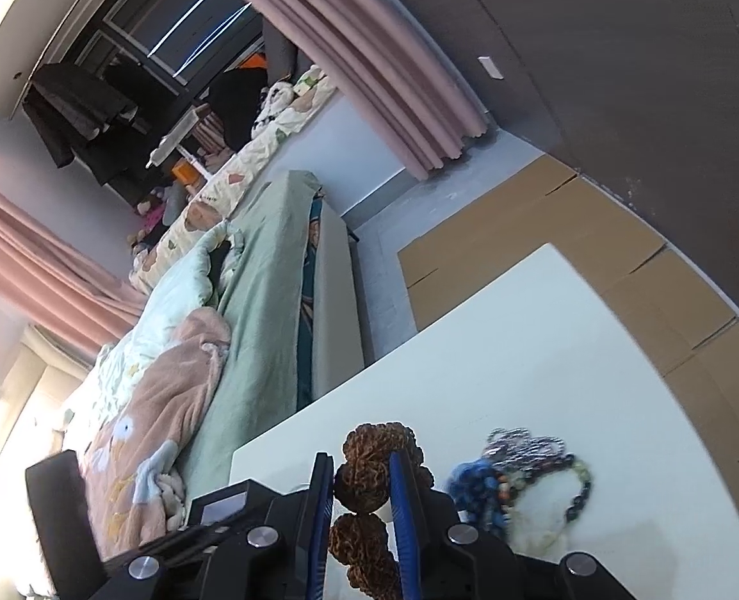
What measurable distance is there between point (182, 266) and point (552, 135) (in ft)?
3.930

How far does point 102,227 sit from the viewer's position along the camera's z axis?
2.131 metres

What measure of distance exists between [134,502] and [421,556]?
22.25 inches

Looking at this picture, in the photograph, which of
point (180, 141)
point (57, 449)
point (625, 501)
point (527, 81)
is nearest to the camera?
point (625, 501)

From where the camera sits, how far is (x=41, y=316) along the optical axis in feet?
6.152

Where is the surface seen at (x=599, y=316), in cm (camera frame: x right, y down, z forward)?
(16.7, 0.6, 25.2)

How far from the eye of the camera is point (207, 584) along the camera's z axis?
0.173 feet

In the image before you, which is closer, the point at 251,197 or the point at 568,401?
the point at 568,401

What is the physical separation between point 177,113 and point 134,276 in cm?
124.3

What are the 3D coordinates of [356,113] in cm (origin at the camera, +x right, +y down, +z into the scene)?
(-5.2, -83.4, 161.0)

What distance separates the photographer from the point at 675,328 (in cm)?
59.6

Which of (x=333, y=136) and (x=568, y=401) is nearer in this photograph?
(x=568, y=401)

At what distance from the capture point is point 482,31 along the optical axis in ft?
3.059

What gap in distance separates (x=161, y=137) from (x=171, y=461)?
2.567m

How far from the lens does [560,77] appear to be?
747 mm

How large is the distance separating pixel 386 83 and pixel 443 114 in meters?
0.278

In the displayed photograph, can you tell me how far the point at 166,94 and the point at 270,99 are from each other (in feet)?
3.725

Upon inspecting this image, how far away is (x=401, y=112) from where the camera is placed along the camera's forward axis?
1.477 metres

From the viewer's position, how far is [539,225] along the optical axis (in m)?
1.065

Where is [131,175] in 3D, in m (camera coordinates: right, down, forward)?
(-1.411, -0.808, 1.993)

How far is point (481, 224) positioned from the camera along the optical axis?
126.1cm

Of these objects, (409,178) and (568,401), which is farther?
(409,178)

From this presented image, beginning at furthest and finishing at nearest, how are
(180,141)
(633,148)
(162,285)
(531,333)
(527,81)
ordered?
(180,141)
(162,285)
(527,81)
(633,148)
(531,333)
